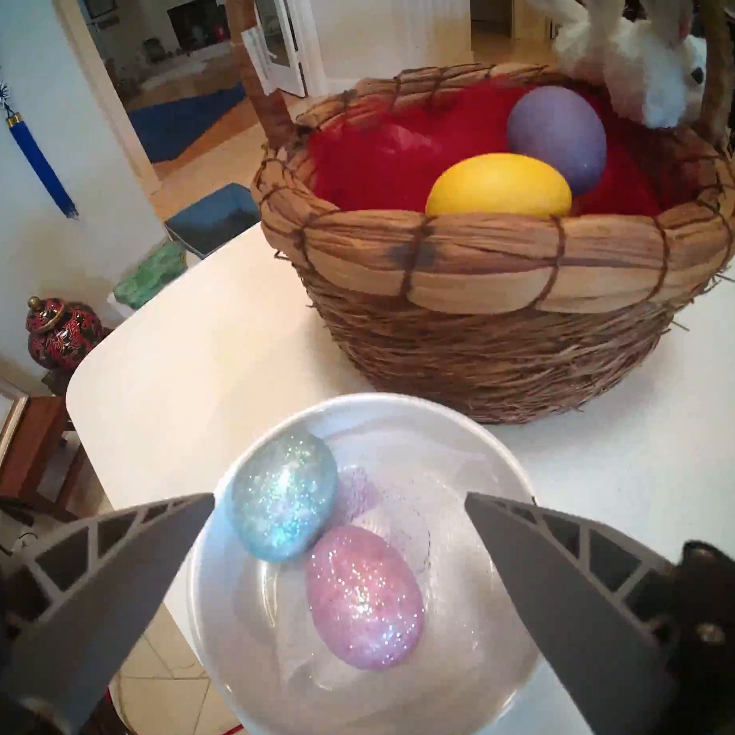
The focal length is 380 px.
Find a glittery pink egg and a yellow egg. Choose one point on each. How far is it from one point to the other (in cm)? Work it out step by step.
Glittery pink egg: at (364, 596), depth: about 12.8 cm
Yellow egg: at (491, 181), depth: about 12.9 cm
Difference across the image: about 15.2 cm
Depth difference = 12.9 - 12.8 = 0.1 cm
Straight-line distance = sqrt(difference across the image^2 + depth difference^2) = sqrt(15.2^2 + 0.1^2) = 15.2 cm
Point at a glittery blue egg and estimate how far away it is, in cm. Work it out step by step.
Position in the image: (280, 504)
Opposite edges: (250, 551), (315, 436)
Span in the image = sqrt((315 - 250)^2 + (551 - 436)^2) = 132 px
Actual span: about 5.2 cm
Depth = focal length * actual span / span in the image = 380 * 5.2 / 132 = 15.0 cm
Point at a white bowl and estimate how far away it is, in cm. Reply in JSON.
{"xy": [421, 452], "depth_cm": 17.9}
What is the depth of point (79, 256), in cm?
113.1
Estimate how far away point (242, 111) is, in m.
3.017
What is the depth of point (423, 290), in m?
0.124
